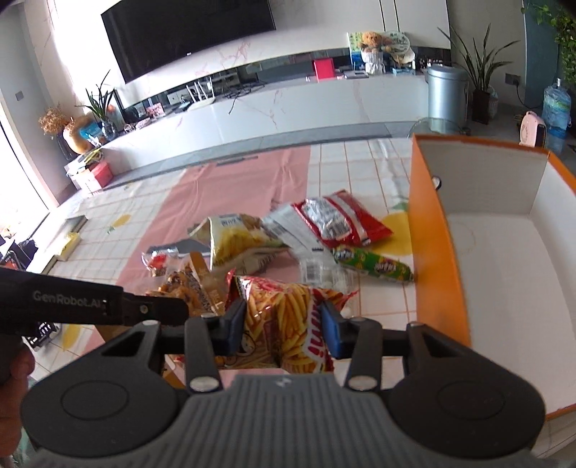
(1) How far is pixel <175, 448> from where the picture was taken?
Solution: about 1.4 in
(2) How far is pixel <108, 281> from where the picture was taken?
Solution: about 15.0 in
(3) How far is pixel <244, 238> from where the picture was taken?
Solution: about 11.6 in
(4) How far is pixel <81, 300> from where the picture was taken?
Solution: about 3.7 in
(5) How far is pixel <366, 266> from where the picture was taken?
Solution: about 10.5 in
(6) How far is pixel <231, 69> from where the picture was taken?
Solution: about 63.7 in
